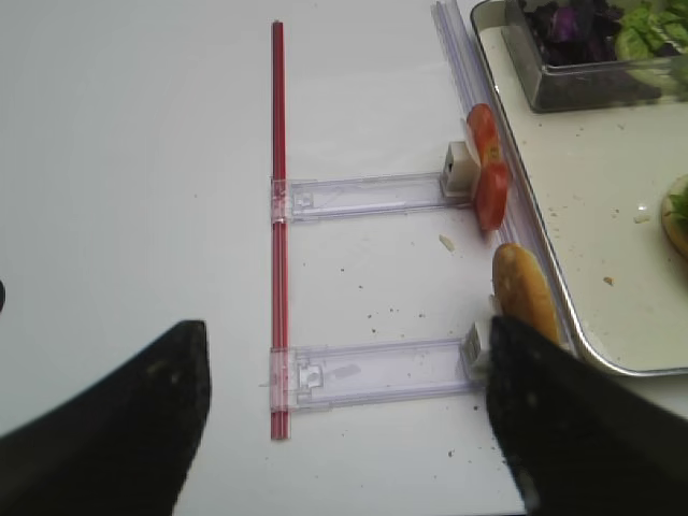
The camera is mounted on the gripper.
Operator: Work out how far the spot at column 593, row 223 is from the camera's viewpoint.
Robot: 386 millimetres
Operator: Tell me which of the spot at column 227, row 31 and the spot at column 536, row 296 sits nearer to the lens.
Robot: The spot at column 536, row 296
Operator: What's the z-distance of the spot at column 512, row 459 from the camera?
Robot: 106 millimetres
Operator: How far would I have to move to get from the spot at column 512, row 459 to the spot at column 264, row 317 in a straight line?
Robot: 264 millimetres
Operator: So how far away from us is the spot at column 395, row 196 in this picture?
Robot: 408 millimetres
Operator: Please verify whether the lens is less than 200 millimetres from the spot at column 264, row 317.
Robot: No
